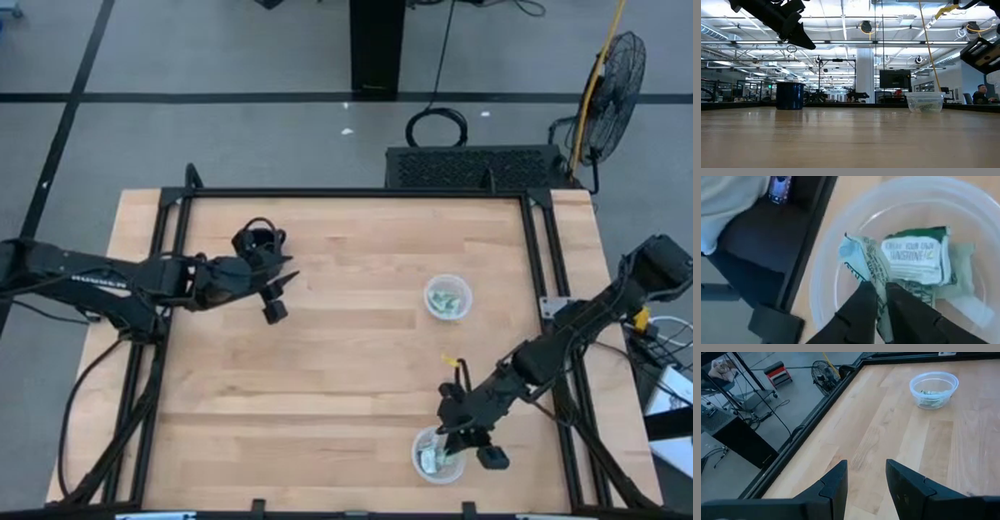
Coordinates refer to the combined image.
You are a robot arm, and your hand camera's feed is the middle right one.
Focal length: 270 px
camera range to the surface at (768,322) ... 9.2 inches
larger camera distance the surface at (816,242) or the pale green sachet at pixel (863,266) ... The surface at (816,242)
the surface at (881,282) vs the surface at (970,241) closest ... The surface at (881,282)
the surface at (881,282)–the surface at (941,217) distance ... 3.8 inches
